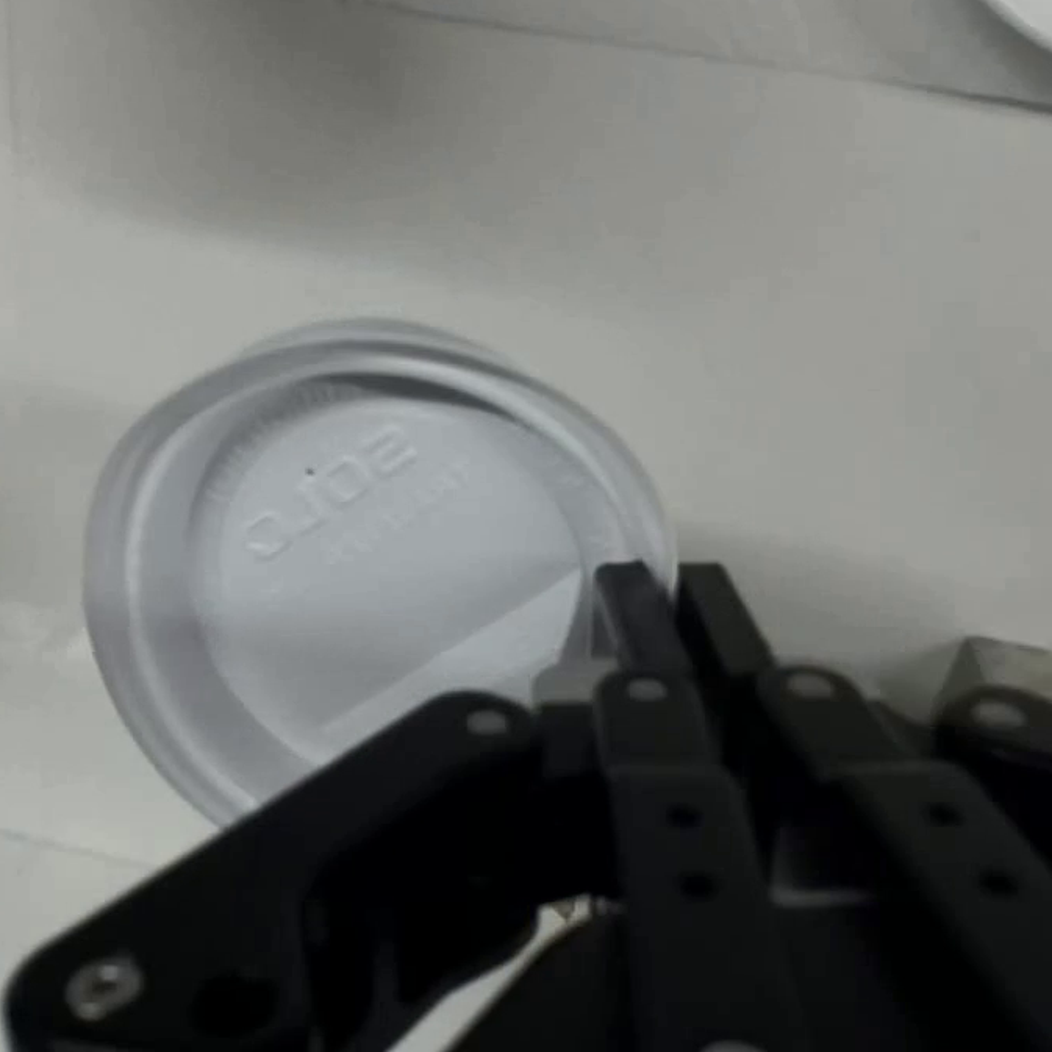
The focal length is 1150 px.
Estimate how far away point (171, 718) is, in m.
0.196
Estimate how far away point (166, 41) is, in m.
0.267
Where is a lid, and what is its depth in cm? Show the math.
Location: (368, 502)
Edge pixels: (94, 644), (609, 434)
Size in pixels = sqrt((609 - 94)^2 + (644 - 434)^2) = 556 px
Physical size ≈ 9.4 cm
Distance = focal length * physical size / size in pixels = 1150 * 9.4 / 556 = 19.4 cm
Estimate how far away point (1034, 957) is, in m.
0.079
